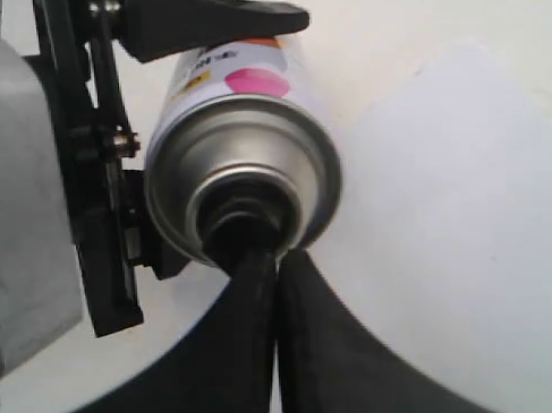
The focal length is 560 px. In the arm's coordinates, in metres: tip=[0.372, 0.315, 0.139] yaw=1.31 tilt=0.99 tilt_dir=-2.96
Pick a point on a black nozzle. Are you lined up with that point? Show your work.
Black nozzle: at (237, 218)
Spot straight below the gripper: (465, 395)
Gap right in the image ≈ -0.008 m
Gap up in the image ≈ 0.024 m
Image right, in the arm's axes = (cos(yaw), sin(yaw)) = (cos(1.31), sin(1.31)) = (0.258, 0.966)
Image up, in the arm's axes = (-sin(yaw), cos(yaw)) = (-0.966, 0.258)
Move = gap right × image right + gap up × image up = -0.008 × (0.258, 0.966) + 0.024 × (-0.966, 0.258) = (-0.025, -0.002) m
New position = tip + move = (0.372, 0.315) + (-0.025, -0.002) = (0.347, 0.313) m
Length of the move = √((-0.025)² + (-0.002)²) = 0.025 m
Lined up (within 0.02 m)? 0.025 ≥ 0.02, so no
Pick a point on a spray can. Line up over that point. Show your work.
Spray can: at (248, 170)
Spot straight below the gripper: (465, 395)
Gap right in the image ≈ -0.006 m
Gap up in the image ≈ 0.037 m
Image right, in the arm's axes = (cos(yaw), sin(yaw)) = (cos(1.31), sin(1.31)) = (0.258, 0.966)
Image up, in the arm's axes = (-sin(yaw), cos(yaw)) = (-0.966, 0.258)
Move = gap right × image right + gap up × image up = -0.006 × (0.258, 0.966) + 0.037 × (-0.966, 0.258) = (-0.037, 0.004) m
New position = tip + move = (0.372, 0.315) + (-0.037, 0.004) = (0.335, 0.319) m
Length of the move = √((-0.037)² + 0.004²) = 0.037 m
Lined up before moving (within 0.02 m)? 0.037 ≥ 0.02, so no
